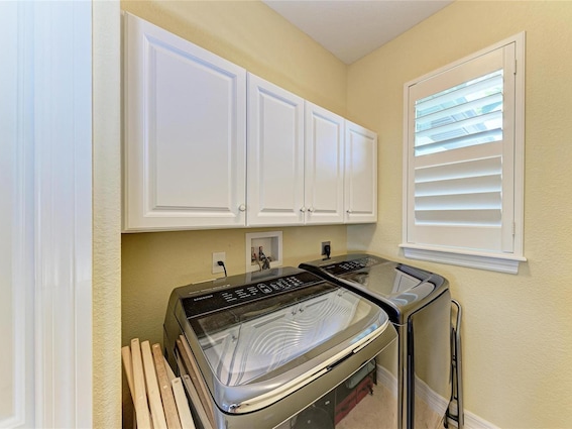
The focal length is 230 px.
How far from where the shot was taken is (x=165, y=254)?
115cm

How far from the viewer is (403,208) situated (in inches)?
65.5

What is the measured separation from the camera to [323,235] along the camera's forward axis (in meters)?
1.86

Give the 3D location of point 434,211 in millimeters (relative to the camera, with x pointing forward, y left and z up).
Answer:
(1482, -1000, 20)

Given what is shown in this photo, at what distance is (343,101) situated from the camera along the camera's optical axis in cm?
208

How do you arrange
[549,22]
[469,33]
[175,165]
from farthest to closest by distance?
1. [469,33]
2. [549,22]
3. [175,165]

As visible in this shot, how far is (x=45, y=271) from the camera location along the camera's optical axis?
52 centimetres

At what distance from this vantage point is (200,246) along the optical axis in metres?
1.26

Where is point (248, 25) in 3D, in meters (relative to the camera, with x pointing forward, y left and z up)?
(1.44, 0.22, 1.16)

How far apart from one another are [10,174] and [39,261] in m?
0.19

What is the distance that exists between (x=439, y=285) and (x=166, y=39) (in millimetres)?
1696

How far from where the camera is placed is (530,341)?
113 centimetres

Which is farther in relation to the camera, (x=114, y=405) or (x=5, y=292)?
(x=114, y=405)

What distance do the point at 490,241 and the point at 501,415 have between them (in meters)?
0.98

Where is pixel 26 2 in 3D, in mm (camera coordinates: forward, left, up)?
(515, 533, 439)

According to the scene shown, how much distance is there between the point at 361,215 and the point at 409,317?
863mm

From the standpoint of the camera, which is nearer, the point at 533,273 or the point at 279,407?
the point at 279,407

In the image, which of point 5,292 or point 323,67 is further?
point 323,67

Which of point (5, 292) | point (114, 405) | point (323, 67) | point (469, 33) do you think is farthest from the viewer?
point (323, 67)

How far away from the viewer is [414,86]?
1593 mm

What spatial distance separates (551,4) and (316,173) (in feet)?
4.64

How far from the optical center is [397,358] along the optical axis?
903 millimetres

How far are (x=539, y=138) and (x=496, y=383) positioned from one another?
1361mm
